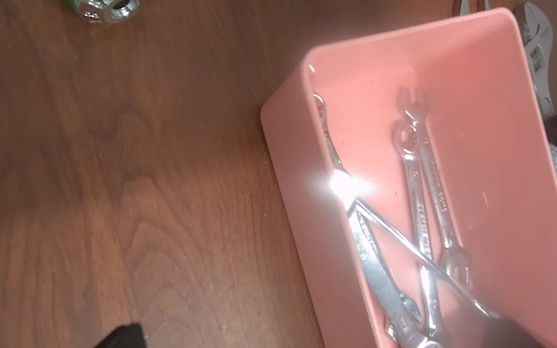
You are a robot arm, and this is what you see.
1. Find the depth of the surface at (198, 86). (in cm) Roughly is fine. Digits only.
22
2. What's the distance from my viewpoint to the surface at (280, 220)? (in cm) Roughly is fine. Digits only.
24
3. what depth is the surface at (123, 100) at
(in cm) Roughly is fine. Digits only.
20
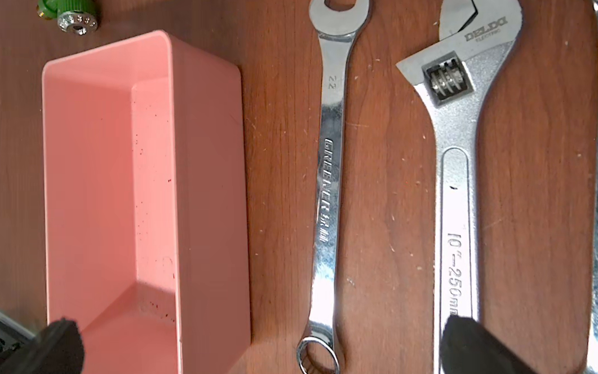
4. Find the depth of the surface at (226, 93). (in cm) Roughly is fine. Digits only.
27
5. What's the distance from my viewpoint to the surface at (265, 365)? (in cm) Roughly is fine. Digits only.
31
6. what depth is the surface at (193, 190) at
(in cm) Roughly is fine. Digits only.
24
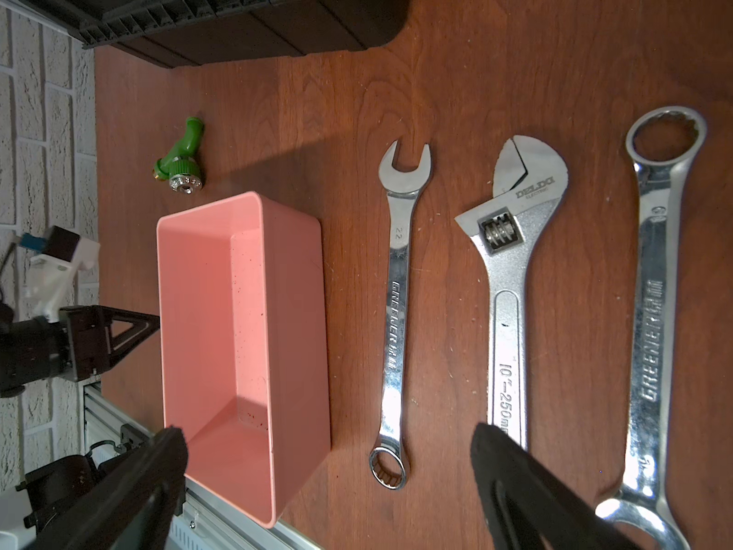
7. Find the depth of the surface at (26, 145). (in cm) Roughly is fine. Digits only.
52
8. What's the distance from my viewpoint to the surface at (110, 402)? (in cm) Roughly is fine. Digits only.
55
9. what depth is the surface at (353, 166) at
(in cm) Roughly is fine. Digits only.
27
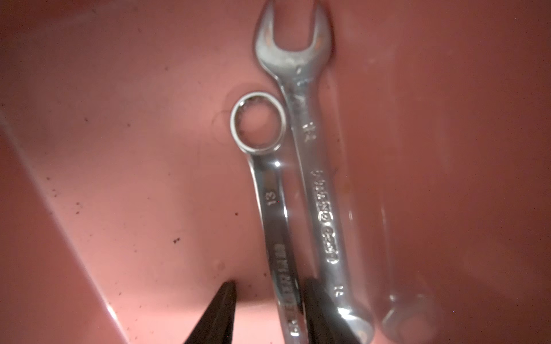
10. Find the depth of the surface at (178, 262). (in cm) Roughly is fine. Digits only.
9
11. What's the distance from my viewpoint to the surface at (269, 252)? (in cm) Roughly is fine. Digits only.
9
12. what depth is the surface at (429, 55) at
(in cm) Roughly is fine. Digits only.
7
